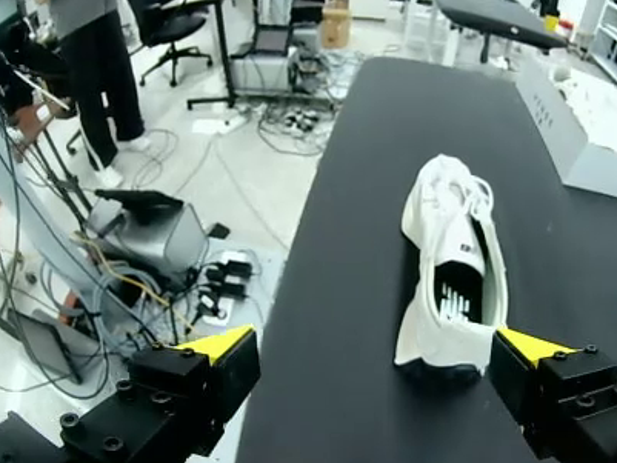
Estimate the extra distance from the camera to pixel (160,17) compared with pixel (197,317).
104 cm.

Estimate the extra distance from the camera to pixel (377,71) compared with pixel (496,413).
43 cm.

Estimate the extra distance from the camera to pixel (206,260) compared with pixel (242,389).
104 cm.

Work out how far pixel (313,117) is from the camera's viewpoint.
181 cm.

